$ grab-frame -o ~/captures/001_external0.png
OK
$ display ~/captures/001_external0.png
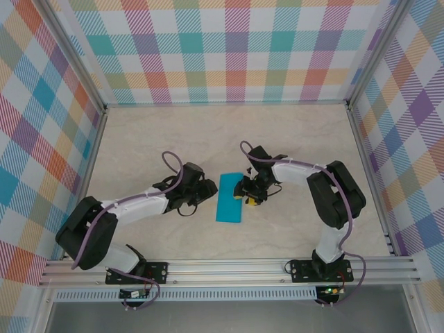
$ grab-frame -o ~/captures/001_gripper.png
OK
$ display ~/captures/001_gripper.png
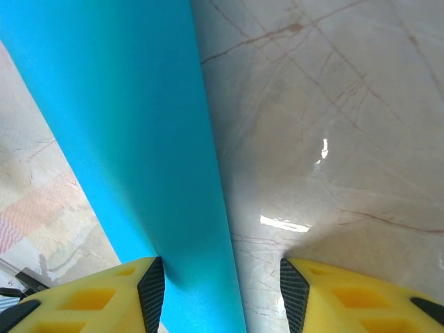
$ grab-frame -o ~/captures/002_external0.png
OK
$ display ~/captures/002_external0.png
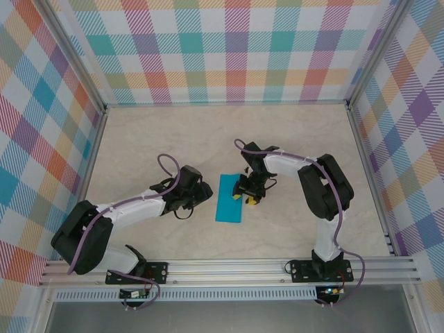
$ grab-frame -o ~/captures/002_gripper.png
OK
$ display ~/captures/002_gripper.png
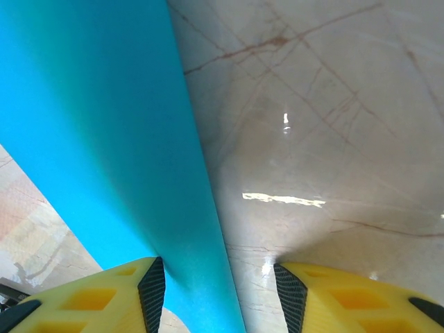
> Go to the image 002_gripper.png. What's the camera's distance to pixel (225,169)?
The camera is 69 mm from pixel (225,169).
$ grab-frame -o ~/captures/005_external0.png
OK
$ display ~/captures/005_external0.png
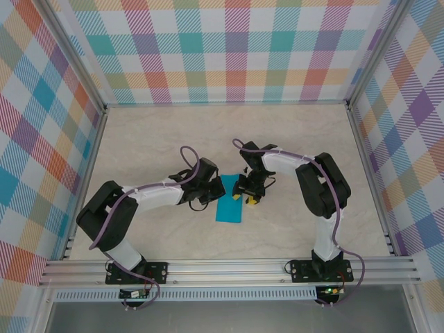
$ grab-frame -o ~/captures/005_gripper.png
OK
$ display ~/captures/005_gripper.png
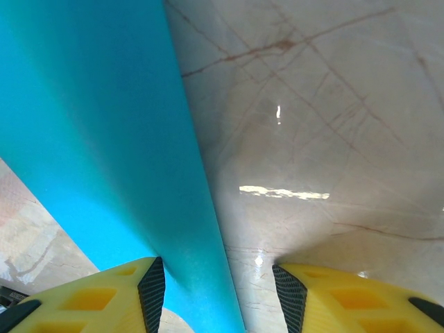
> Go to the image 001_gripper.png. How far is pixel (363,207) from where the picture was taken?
Close to 65 mm.
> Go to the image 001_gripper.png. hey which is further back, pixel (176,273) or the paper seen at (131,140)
Pixel (176,273) is farther.
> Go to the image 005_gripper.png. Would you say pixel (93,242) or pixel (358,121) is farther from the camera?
Farther: pixel (93,242)
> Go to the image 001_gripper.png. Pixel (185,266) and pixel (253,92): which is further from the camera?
Pixel (185,266) sits farther back.
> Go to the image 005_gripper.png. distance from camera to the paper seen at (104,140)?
Maybe 65 mm.
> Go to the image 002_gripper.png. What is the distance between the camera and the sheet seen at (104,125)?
Estimated at 66 mm.
